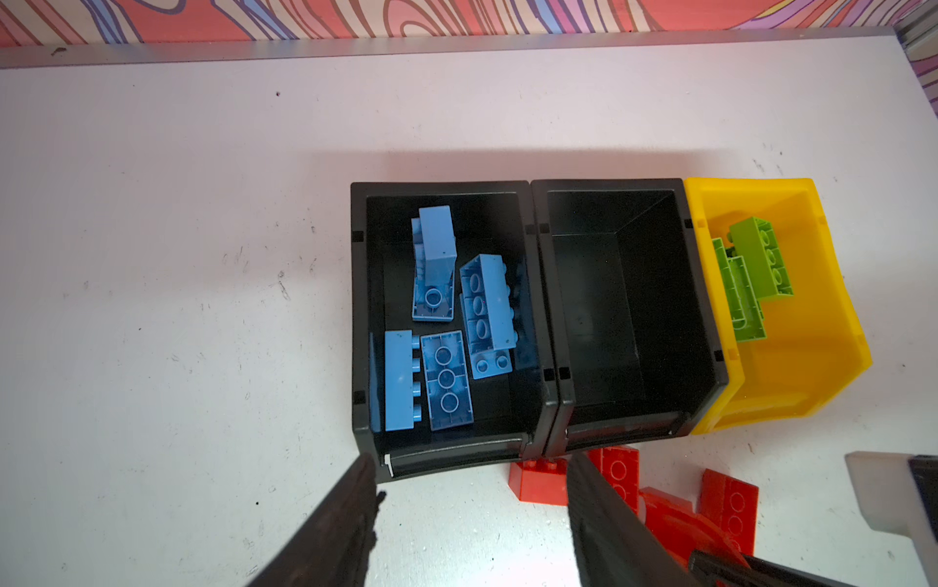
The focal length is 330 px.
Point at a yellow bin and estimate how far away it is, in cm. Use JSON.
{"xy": [812, 365], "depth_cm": 27.4}
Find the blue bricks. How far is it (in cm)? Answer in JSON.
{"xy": [445, 380], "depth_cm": 24.8}
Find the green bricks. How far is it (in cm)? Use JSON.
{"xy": [756, 260], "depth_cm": 27.3}
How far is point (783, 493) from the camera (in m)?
0.288
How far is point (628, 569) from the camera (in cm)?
6.0
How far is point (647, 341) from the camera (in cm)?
28.1
